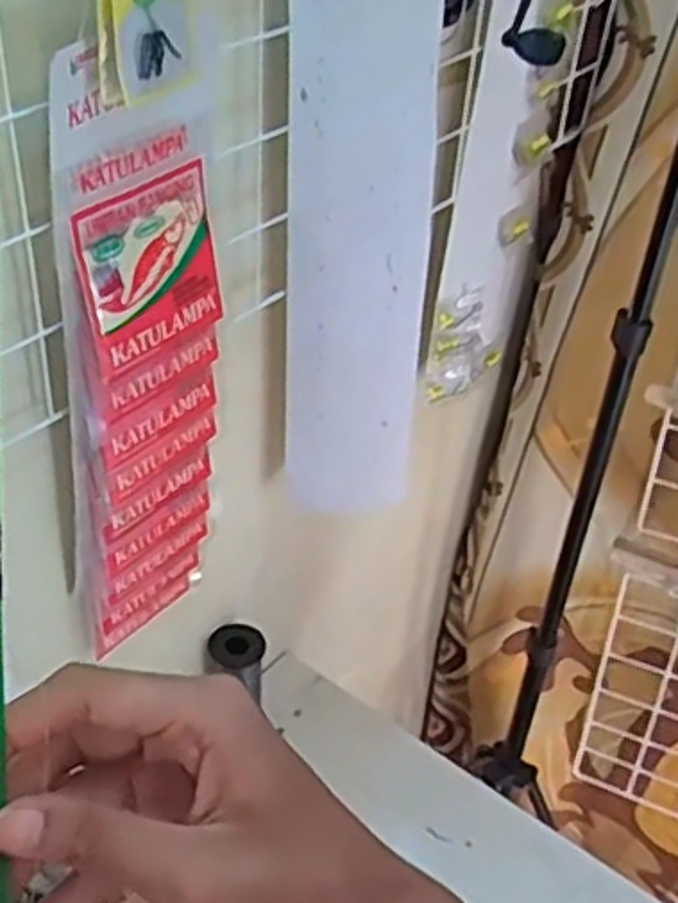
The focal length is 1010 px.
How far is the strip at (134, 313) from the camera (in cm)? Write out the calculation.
Edges: (79, 40), (118, 647)
Real span ≈ 37.6 cm
Span in pixels = √((118 - 79)² + (647 - 40)²) = 608 px
Depth = focal length × real span / span in pixels = 1010 × 37.6 / 608 = 62.5 cm
